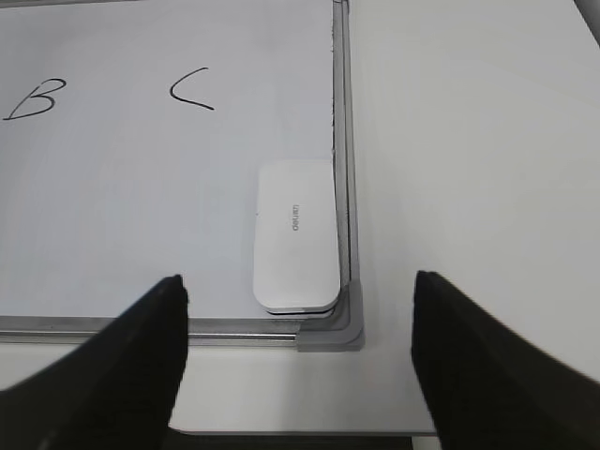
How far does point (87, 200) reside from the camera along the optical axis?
0.409m

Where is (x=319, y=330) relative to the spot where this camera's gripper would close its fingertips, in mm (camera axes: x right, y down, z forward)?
(13, 60, 200)

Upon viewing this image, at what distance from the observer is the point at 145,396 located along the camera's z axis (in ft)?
0.302

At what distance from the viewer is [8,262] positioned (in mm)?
378

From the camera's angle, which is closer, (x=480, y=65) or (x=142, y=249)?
(x=142, y=249)

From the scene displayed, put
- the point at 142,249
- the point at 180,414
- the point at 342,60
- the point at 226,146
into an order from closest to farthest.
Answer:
the point at 180,414, the point at 142,249, the point at 226,146, the point at 342,60

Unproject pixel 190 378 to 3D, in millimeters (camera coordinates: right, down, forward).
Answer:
(-77, 118, 320)

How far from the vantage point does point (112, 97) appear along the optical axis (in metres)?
0.486

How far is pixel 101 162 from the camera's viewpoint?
0.434 m

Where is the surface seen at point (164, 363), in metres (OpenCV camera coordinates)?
(-0.030, 0.034, 0.102)

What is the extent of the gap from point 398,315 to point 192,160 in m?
0.230

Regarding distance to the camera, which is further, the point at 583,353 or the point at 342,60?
the point at 342,60

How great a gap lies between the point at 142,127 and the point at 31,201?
0.119 meters

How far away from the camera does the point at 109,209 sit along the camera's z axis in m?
0.402

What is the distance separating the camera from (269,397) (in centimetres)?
31.0

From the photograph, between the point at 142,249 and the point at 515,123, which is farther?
the point at 515,123

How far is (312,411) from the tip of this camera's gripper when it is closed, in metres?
0.212

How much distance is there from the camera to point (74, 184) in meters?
0.421

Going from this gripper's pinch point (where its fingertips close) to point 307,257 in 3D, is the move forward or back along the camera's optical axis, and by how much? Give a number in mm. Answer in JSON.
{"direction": "forward", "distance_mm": 215}

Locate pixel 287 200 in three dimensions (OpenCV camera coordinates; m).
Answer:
(-0.012, -0.006, 0.375)

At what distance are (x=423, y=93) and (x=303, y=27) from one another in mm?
166

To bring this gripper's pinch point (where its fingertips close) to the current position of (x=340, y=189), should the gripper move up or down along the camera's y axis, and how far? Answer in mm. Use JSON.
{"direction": "up", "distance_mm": 41}

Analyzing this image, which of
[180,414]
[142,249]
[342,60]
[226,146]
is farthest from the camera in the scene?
[342,60]

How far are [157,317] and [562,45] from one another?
1.781ft

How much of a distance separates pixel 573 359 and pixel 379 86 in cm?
30.2

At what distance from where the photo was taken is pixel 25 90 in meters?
0.503

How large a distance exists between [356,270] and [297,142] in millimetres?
140
